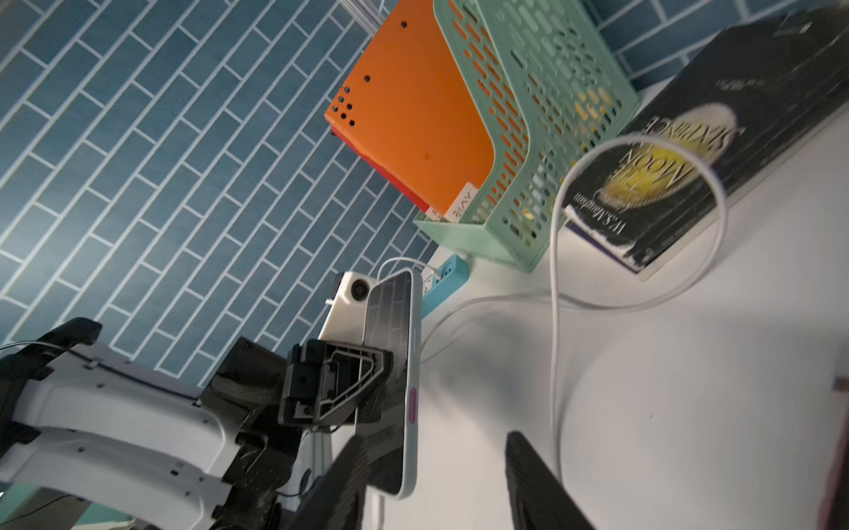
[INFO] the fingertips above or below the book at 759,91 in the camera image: below
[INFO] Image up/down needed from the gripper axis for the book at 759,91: up
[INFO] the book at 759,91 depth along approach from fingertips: 20.3 centimeters
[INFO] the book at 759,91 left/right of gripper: right
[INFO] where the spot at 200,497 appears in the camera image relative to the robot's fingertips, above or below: below
